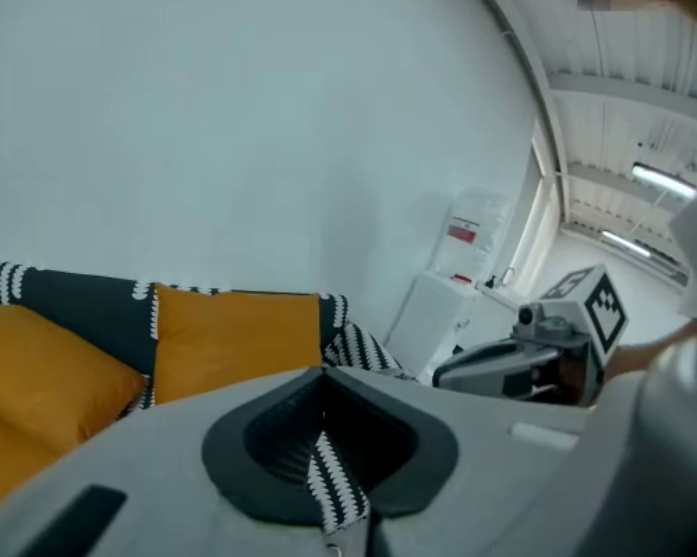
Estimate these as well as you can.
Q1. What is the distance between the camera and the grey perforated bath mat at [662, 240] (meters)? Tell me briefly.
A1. I don't see a grey perforated bath mat.

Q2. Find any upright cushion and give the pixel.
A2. [236, 339]

